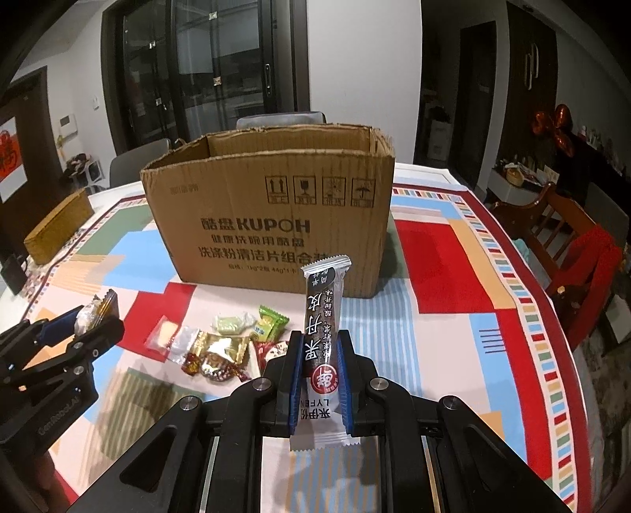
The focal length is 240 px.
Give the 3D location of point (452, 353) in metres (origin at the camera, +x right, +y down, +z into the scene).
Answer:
(0.125, 0.077, 0.195)

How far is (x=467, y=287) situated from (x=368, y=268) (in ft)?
0.466

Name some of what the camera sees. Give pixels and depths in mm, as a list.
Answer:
- yellow cake (166, 334): 208 mm
- long dark snack bar (322, 316): 119 mm

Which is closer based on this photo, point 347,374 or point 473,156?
point 347,374

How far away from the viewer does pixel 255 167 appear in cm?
16.0

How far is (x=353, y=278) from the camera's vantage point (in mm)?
226

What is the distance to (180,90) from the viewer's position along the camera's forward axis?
1.060 metres

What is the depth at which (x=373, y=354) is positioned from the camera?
202 mm

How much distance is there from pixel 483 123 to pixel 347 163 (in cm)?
285.2

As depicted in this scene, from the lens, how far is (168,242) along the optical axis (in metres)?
0.222

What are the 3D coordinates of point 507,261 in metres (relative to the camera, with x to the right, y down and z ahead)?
(0.284, -0.016, 0.286)

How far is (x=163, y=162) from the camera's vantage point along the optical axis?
0.201 metres

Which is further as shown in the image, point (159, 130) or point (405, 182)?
point (159, 130)

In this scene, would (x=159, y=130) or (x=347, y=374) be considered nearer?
(x=347, y=374)

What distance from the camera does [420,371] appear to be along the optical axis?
0.613ft

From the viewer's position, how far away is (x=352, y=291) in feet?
0.784

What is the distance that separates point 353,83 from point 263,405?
1.355m

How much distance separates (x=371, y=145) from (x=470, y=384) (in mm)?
274
